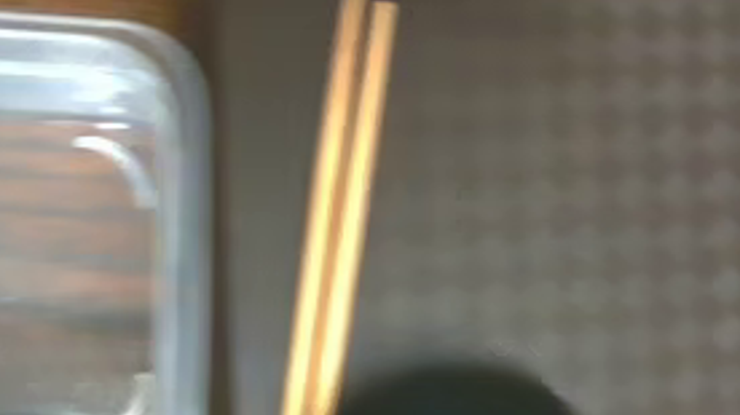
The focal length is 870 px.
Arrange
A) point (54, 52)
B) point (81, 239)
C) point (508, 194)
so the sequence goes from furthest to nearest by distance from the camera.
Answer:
point (508, 194) → point (81, 239) → point (54, 52)

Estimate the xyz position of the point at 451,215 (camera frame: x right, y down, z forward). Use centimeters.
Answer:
(2.8, 0.3, 30.3)

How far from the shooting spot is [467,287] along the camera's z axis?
11.92 inches

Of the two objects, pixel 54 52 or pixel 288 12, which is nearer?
pixel 54 52

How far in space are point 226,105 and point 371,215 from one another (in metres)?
0.061

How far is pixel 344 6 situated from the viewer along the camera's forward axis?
30.0cm

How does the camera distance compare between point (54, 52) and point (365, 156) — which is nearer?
point (54, 52)

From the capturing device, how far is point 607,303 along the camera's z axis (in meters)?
0.311

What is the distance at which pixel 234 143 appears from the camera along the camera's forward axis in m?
0.292

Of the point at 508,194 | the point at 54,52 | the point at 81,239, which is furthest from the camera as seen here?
the point at 508,194

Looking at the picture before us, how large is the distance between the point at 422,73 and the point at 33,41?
5.57 inches

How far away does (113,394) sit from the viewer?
28.5cm

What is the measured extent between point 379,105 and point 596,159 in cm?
8.1

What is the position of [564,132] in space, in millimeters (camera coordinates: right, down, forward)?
(69, -27, 311)

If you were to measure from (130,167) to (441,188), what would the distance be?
105 millimetres

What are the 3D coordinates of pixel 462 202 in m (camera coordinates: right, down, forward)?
(0.032, -0.002, 0.304)

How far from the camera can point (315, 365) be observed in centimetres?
29.1

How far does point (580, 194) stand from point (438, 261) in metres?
0.057

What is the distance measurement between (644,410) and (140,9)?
225 millimetres

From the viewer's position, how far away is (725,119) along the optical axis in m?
0.321

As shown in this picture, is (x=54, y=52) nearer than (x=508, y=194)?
Yes

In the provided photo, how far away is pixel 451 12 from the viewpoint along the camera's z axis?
0.306 meters

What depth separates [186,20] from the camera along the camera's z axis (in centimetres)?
29.0
